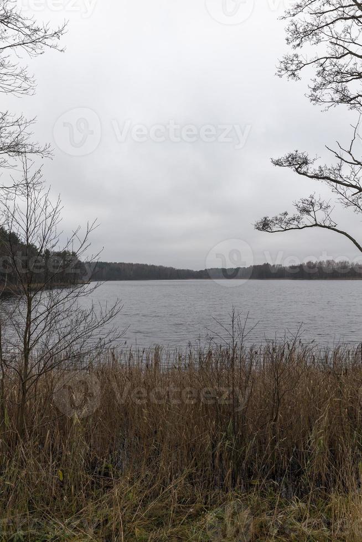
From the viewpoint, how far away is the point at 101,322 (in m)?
4.77

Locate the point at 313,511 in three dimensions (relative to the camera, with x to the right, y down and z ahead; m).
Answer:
(1.29, 2.35, 3.57)

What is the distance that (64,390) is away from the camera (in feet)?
16.9

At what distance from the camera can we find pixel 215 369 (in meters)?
5.55

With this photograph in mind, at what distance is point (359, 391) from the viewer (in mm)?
4988

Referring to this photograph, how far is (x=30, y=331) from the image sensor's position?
14.3ft

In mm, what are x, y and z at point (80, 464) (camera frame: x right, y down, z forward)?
(-1097, 2112, 3992)

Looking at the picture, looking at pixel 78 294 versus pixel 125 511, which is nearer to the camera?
pixel 125 511

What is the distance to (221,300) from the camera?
4900 centimetres

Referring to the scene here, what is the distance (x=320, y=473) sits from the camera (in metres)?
4.30

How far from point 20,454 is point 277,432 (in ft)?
9.67

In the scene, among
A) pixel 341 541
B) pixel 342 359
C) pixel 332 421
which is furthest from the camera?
pixel 342 359

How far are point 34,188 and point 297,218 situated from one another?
6.25 meters

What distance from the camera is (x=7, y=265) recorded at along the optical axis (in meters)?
4.10

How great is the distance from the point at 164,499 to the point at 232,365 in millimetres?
1587

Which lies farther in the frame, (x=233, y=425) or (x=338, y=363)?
(x=338, y=363)

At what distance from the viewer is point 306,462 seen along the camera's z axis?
177 inches

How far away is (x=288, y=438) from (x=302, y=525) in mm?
1451

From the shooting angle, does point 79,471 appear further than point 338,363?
No

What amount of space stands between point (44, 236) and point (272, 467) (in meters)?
3.73

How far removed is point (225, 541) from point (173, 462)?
122 cm

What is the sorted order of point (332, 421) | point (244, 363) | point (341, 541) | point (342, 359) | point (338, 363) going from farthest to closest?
point (342, 359), point (338, 363), point (244, 363), point (332, 421), point (341, 541)

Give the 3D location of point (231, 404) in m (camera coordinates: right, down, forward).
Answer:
(0.64, 1.69, 4.66)
